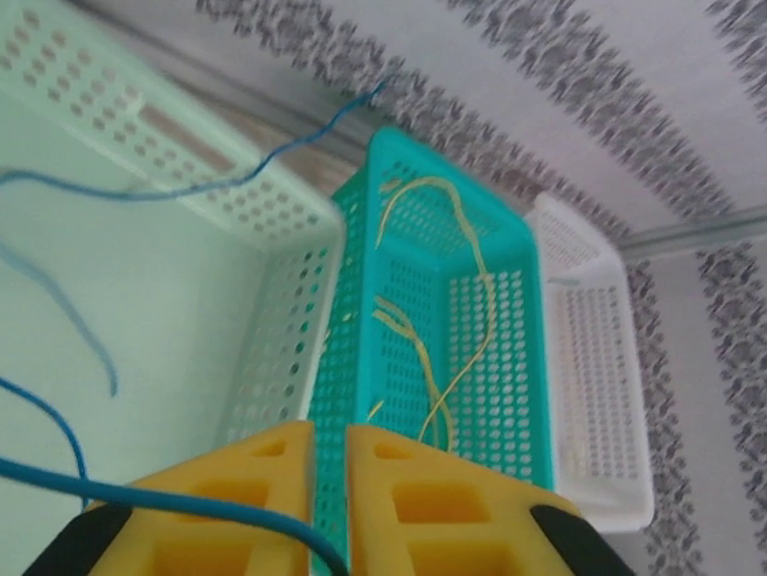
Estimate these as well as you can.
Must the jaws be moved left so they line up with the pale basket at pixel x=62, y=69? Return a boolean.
True
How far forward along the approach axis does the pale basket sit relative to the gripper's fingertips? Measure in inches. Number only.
9.8
